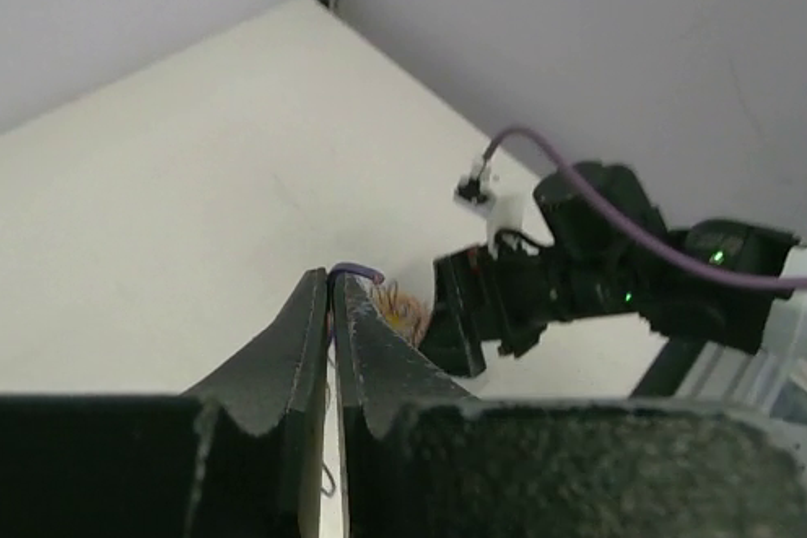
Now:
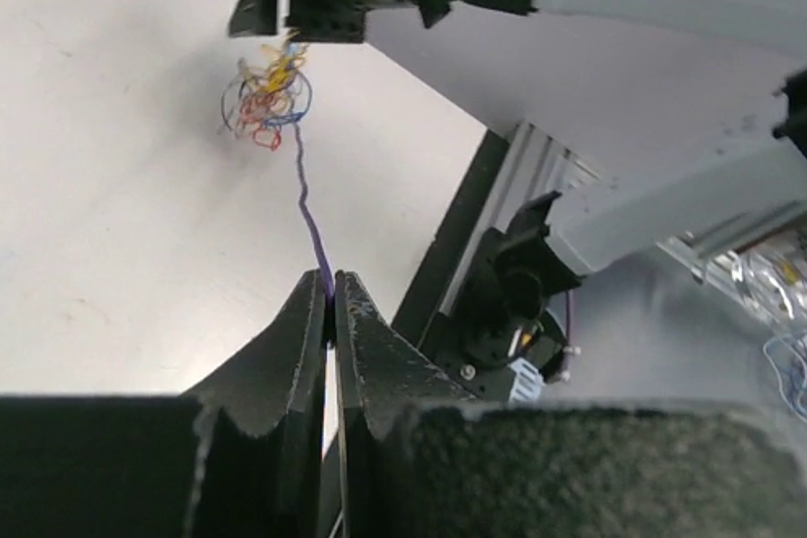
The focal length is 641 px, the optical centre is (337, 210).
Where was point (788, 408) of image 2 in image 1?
out of view
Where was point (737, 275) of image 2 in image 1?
out of view
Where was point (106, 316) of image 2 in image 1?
hidden
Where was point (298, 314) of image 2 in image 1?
on the gripper
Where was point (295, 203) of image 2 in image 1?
hidden
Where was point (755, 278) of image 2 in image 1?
out of view
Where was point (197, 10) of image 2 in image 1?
[410, 167]
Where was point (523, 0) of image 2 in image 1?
moved
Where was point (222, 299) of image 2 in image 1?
hidden
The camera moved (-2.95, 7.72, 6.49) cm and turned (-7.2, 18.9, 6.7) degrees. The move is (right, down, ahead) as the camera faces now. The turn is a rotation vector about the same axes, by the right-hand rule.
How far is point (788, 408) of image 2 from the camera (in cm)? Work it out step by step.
Same point in image 1: out of view, so can't triangulate
Depth: about 76.5 cm
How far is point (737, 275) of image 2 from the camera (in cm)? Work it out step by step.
Same point in image 1: out of view, so can't triangulate
Depth: about 84.4 cm
